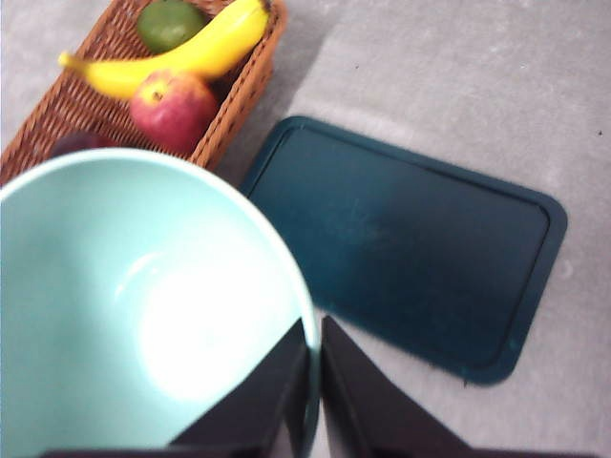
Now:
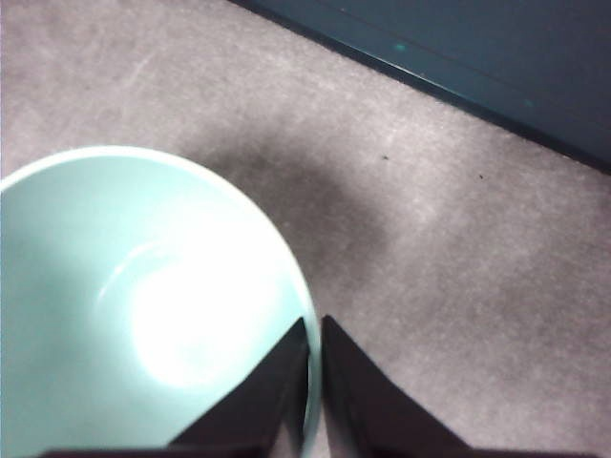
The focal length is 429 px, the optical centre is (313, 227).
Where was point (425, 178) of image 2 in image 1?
hidden
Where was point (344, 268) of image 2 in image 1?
hidden
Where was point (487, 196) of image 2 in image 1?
hidden
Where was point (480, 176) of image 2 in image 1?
hidden
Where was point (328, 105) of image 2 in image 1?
hidden
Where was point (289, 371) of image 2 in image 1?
on the gripper
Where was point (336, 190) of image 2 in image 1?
hidden
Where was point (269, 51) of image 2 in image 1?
hidden
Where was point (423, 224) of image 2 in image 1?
hidden
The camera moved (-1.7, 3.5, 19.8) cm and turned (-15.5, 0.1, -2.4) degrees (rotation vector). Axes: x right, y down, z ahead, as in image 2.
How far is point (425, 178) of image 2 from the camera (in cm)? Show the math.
Same point in image 1: hidden, so can't triangulate
Depth ≈ 15.6 cm
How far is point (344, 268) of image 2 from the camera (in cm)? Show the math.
Same point in image 1: hidden, so can't triangulate
Depth ≈ 15.9 cm
